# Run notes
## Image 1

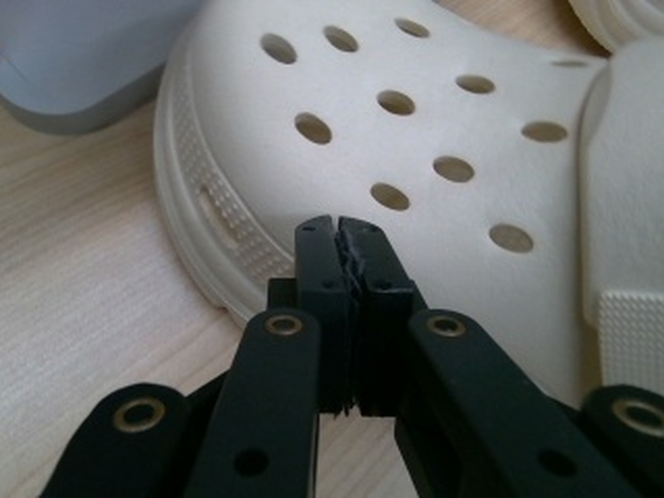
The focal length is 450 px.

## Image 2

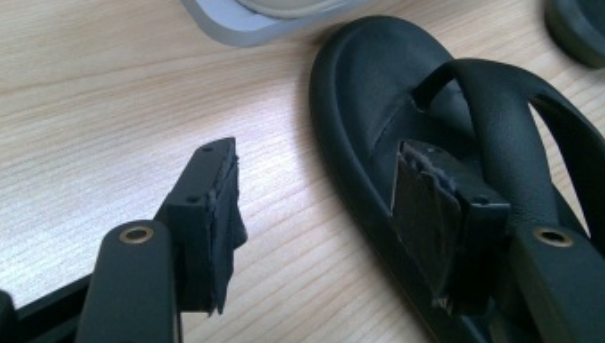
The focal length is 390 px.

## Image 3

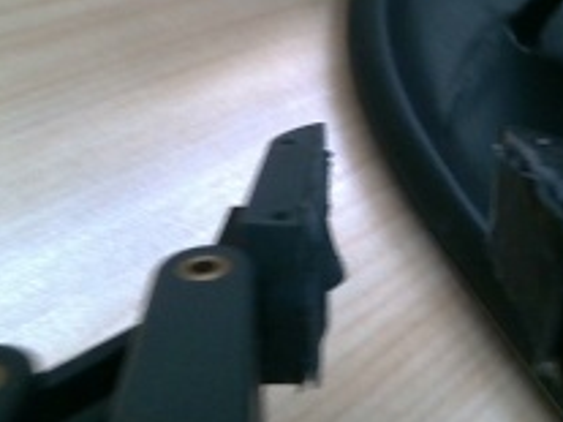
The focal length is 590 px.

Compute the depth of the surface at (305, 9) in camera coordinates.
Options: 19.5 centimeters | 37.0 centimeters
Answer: 19.5 centimeters
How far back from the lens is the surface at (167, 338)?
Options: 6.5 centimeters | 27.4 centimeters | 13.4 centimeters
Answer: 6.5 centimeters
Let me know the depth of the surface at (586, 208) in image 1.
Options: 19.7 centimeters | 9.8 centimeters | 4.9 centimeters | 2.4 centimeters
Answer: 9.8 centimeters
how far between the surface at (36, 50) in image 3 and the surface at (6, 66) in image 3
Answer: 0.9 centimeters.
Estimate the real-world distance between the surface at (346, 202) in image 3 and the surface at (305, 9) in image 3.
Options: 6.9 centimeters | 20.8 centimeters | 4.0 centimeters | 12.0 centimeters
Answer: 6.9 centimeters
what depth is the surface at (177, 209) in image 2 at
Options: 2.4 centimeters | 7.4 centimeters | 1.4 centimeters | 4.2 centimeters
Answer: 7.4 centimeters
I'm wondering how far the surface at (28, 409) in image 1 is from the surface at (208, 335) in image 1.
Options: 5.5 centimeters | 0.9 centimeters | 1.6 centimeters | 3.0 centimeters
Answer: 5.5 centimeters
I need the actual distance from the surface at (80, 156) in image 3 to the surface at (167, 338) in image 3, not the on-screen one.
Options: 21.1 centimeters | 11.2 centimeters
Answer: 11.2 centimeters
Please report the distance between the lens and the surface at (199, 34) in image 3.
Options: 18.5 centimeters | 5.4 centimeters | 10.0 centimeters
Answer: 18.5 centimeters
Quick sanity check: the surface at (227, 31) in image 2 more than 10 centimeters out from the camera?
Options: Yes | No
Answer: Yes
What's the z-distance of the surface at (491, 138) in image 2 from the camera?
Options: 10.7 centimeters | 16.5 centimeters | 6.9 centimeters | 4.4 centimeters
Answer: 16.5 centimeters
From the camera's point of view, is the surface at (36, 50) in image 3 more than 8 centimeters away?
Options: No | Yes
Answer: Yes
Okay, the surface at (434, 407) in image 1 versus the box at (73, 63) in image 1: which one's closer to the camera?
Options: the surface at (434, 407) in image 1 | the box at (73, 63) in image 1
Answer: the surface at (434, 407) in image 1
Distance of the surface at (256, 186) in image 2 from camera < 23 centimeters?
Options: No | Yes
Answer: Yes
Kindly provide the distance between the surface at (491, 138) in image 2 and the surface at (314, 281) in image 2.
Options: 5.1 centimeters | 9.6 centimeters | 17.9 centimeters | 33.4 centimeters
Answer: 9.6 centimeters
